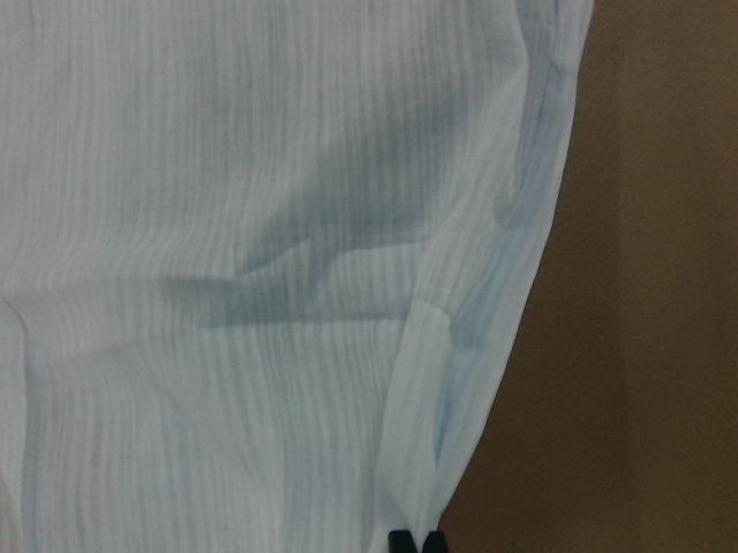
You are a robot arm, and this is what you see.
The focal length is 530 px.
Operator: Between the surface at (x=39, y=259) and the surface at (x=401, y=472), which is at greater depth?
Robot: The surface at (x=39, y=259)
Operator: Length of the straight line joining the cloth seen at (x=231, y=230) and the surface at (x=452, y=66)? Use centimeters.
Robot: About 10.7 cm
Operator: How long would a straight line from the surface at (x=554, y=345) to the surface at (x=692, y=163) be? Use centimeters.
Robot: About 8.6 cm
Operator: How far off is the cloth seen at (x=231, y=230) from whoever took this picture? Use centimeters.
Robot: About 20.9 cm
Operator: what is distance of the surface at (x=452, y=66) to the camera
Use centimeters.
Robot: About 20.6 cm
Operator: From the camera, how far is the surface at (x=295, y=39)? Use centimeters.
Robot: About 21.7 cm
Operator: Depth estimate for the surface at (x=554, y=345), please. Use centimeters.
Robot: About 20.0 cm
